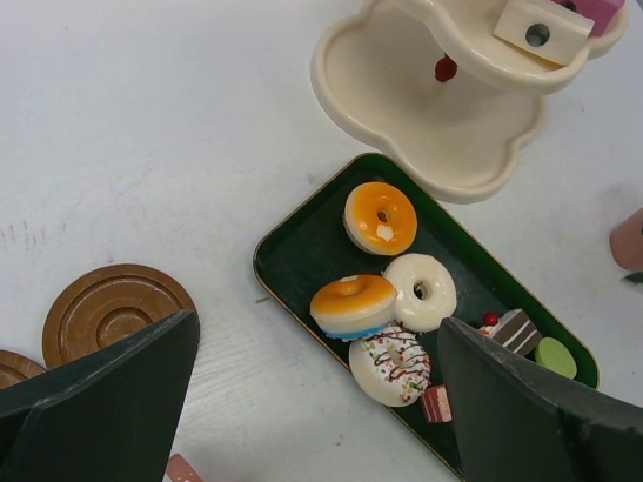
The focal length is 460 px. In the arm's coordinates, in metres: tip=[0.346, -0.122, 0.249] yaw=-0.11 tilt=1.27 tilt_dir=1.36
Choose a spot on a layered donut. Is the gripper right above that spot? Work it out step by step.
Layered donut: at (353, 307)
Spot straight below the gripper: (241, 398)
Offset right in the picture ≈ 0.071 m
Offset up in the picture ≈ 0.062 m
Picture right, in the arm's axes = (cos(yaw), sin(yaw)) = (cos(-0.11), sin(-0.11)) = (0.994, -0.110)
Picture up, in the arm's axes = (-sin(yaw), cos(yaw)) = (0.110, 0.994)
Move = offset right × picture right + offset up × picture up = 0.071 × (0.994, -0.110) + 0.062 × (0.110, 0.994) = (0.077, 0.054) m
Goal = tip + move = (0.346, -0.122) + (0.077, 0.054) = (0.423, -0.068) m
Length of the move = √(0.077² + 0.054²) = 0.094 m
Lined up (within 0.02 m)? 0.094 ≥ 0.02, so no
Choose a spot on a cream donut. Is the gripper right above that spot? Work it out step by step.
Cream donut: at (426, 293)
Spot straight below the gripper: (241, 398)
Offset right in the picture ≈ 0.148 m
Offset up in the picture ≈ 0.091 m
Picture right, in the arm's axes = (cos(yaw), sin(yaw)) = (cos(-0.11), sin(-0.11)) = (0.994, -0.110)
Picture up, in the arm's axes = (-sin(yaw), cos(yaw)) = (0.110, 0.994)
Move = offset right × picture right + offset up × picture up = 0.148 × (0.994, -0.110) + 0.091 × (0.110, 0.994) = (0.157, 0.074) m
Goal = tip + move = (0.346, -0.122) + (0.157, 0.074) = (0.503, -0.048) m
Length of the move = √(0.157² + 0.074²) = 0.174 m
Lined up (within 0.02 m)? 0.174 ≥ 0.02, so no
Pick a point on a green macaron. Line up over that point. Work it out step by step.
Green macaron: at (551, 354)
Spot straight below the gripper: (241, 398)
Offset right in the picture ≈ 0.281 m
Offset up in the picture ≈ 0.048 m
Picture right, in the arm's axes = (cos(yaw), sin(yaw)) = (cos(-0.11), sin(-0.11)) = (0.994, -0.110)
Picture up, in the arm's axes = (-sin(yaw), cos(yaw)) = (0.110, 0.994)
Move = offset right × picture right + offset up × picture up = 0.281 × (0.994, -0.110) + 0.048 × (0.110, 0.994) = (0.285, 0.017) m
Goal = tip + move = (0.346, -0.122) + (0.285, 0.017) = (0.631, -0.105) m
Length of the move = √(0.285² + 0.017²) = 0.286 m
Lined up already (within 0.02 m)? 0.286 ≥ 0.02, so no
